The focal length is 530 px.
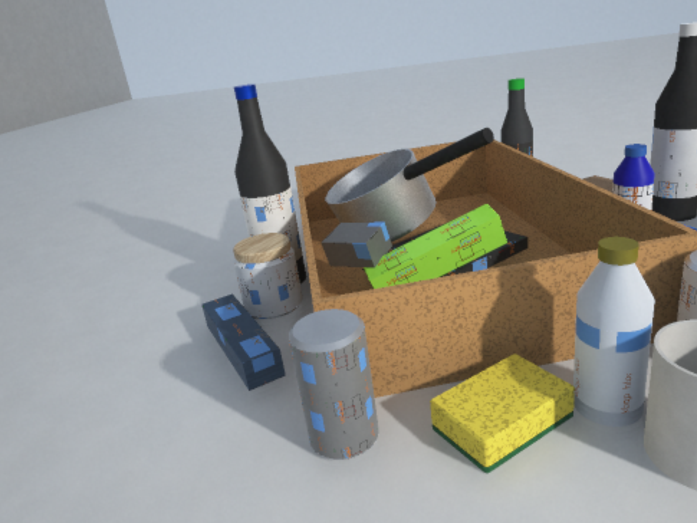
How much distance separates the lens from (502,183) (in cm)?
101.9

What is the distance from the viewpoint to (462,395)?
1.588ft

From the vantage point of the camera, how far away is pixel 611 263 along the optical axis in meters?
0.426

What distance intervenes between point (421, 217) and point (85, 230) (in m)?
0.832

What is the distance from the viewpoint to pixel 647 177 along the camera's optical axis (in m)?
0.785

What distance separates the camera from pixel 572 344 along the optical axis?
1.831 ft

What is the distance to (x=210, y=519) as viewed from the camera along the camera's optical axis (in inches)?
17.33

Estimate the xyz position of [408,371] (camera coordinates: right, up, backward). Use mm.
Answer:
(62, -113, -545)

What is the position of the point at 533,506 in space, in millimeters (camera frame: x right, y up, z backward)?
(143, -188, -408)

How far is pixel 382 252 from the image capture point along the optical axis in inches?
28.73

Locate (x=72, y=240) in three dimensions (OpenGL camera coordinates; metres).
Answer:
(-0.614, 0.047, -1.197)

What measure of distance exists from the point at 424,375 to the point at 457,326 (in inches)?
2.50

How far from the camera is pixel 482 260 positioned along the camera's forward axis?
774 millimetres

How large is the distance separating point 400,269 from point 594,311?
0.979ft

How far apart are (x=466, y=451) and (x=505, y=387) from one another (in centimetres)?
7.0

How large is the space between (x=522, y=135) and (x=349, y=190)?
34.5 cm

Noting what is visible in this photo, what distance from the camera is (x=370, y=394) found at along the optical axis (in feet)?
1.543
